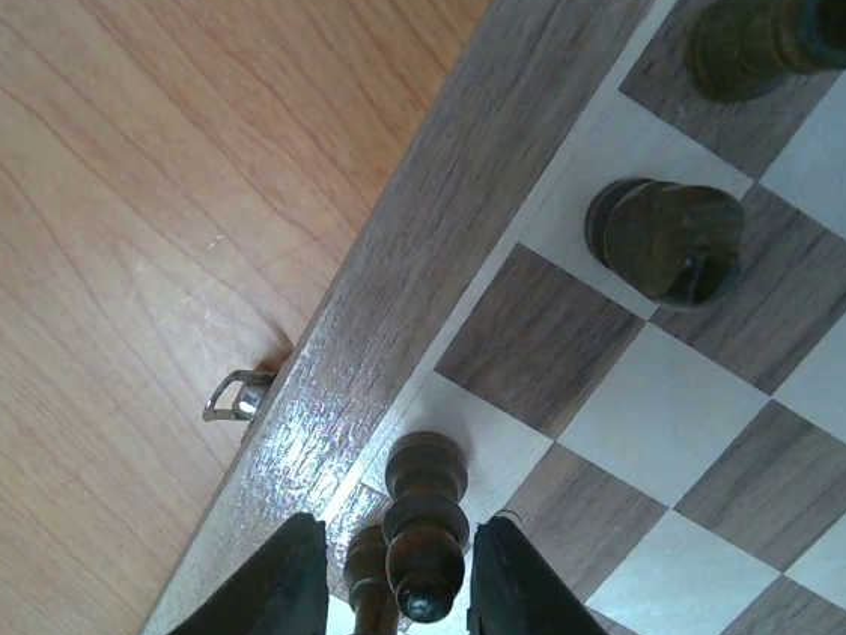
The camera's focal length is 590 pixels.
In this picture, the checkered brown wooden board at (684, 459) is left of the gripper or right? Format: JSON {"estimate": "right"}
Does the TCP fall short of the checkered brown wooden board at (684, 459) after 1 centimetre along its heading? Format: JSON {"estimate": true}
